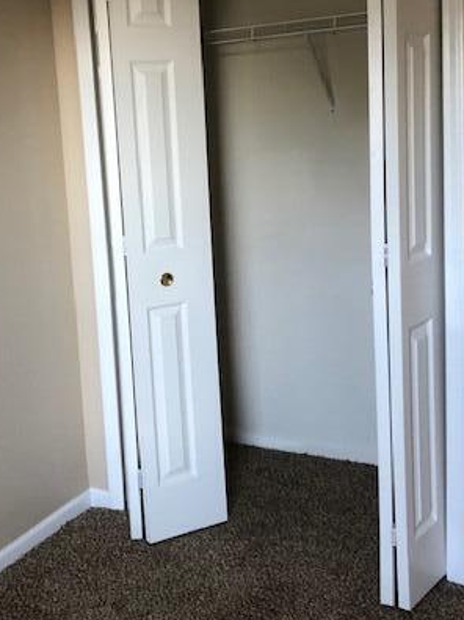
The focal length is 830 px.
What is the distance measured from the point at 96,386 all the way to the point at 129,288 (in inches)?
21.4

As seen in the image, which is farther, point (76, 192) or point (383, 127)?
point (76, 192)

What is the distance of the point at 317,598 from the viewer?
2647 millimetres

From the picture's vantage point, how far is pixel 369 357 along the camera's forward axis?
11.8 ft

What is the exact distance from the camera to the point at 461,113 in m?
2.42

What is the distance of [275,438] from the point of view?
3856 mm

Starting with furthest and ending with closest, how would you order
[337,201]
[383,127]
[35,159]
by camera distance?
[337,201]
[35,159]
[383,127]

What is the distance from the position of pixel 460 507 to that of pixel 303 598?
57cm

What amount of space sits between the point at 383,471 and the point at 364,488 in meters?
0.87

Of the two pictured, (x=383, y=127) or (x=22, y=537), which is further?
(x=22, y=537)

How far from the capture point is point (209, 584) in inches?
108

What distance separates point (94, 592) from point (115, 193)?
132 cm

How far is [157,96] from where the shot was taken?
9.14 ft

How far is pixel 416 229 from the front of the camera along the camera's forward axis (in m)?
2.46

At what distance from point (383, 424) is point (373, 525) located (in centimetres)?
72

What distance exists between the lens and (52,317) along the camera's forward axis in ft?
10.1

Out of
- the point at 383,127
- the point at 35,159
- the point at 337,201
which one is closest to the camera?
the point at 383,127

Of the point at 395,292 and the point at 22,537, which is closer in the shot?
the point at 395,292

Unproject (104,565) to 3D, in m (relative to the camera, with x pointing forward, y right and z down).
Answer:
(2.89, -0.44, 0.87)

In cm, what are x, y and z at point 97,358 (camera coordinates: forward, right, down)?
(319, -51, 19)

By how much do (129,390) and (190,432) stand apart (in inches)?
10.7

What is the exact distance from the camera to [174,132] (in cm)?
283

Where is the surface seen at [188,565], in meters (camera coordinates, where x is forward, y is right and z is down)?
(2.88, -0.15, 0.86)
